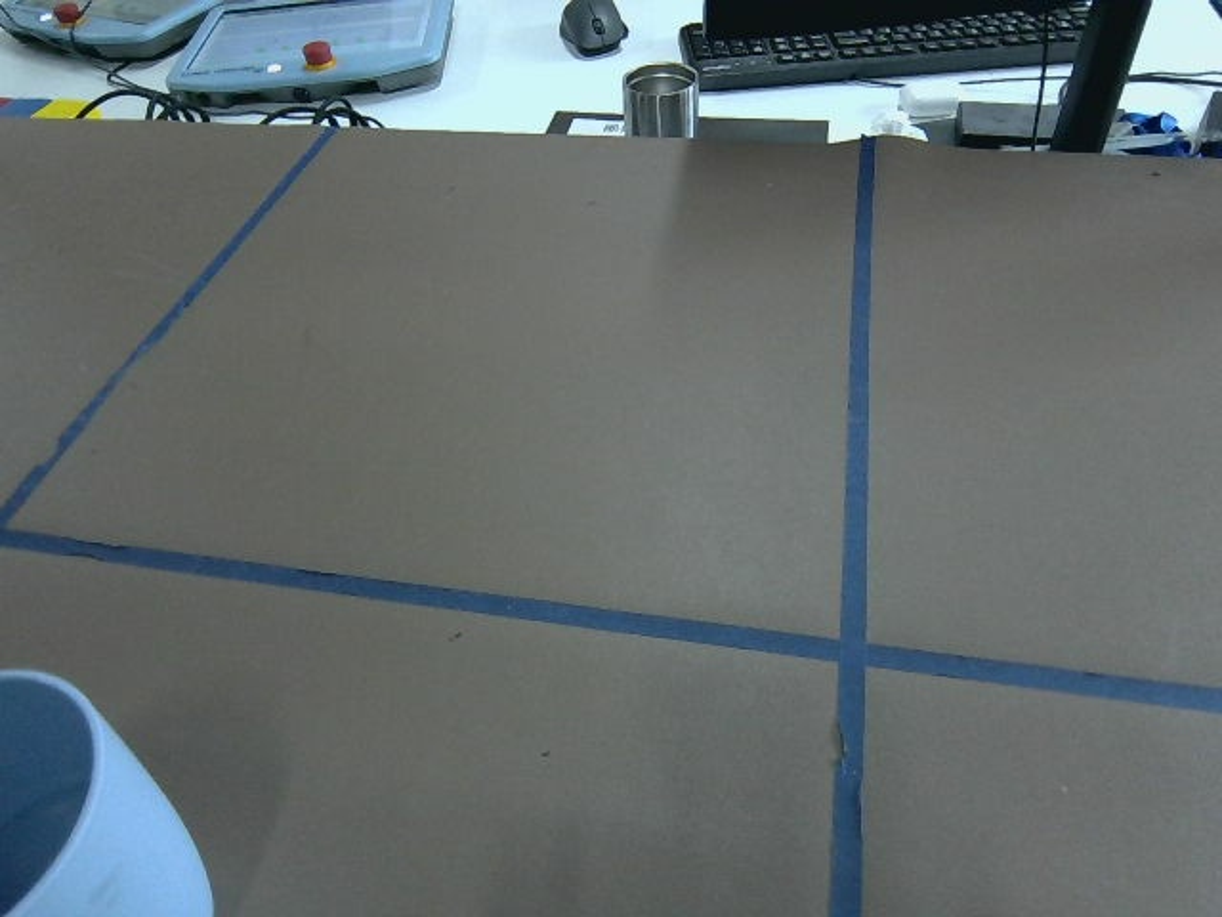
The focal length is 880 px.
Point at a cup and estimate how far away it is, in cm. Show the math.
Pixel: (659, 90)
Opposite edges: (625, 100), (695, 100)
Size in pixels = 695 - 625 = 70 px
Physical size ~ 5.2 cm
Depth = focal length * physical size / size in pixels = 880 * 5.2 / 70 = 65.4 cm
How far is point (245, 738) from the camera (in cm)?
33.9
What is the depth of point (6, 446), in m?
0.461
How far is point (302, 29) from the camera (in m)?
1.002
